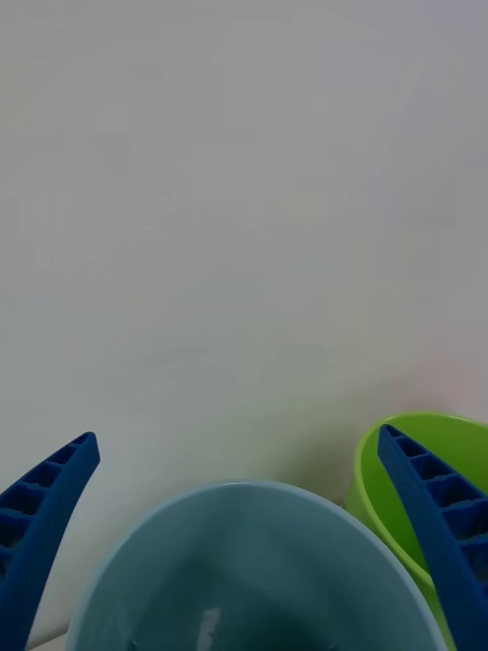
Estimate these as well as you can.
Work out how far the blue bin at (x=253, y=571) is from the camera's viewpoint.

About 28.7 centimeters.

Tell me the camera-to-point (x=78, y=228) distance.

About 23.5 centimeters.

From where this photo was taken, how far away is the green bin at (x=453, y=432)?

About 34.0 centimeters.

